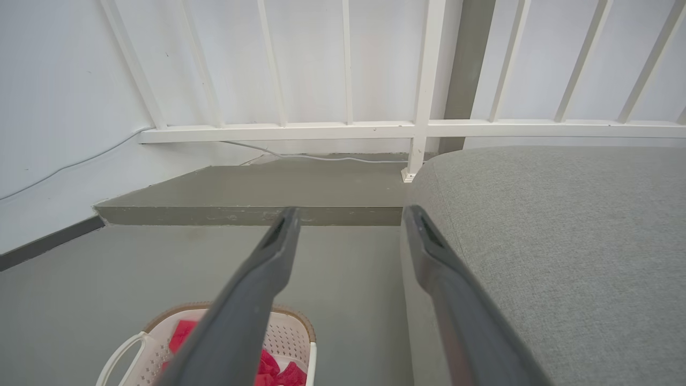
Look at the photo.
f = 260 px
- Which sits closer to the camera, the spot at (580, 221) or the spot at (197, 21), in this frame? Reply in plain English.
- That's the spot at (580, 221).
- Give a pixel on the basket, and its distance along the optical axis in centimetres. If something is missing from the image, reply 'unknown'.
- (289, 332), 43.5 cm
- Which one is less deep in the scene, the spot at (570, 306) or the spot at (276, 203)? Reply in plain English.
- The spot at (570, 306).
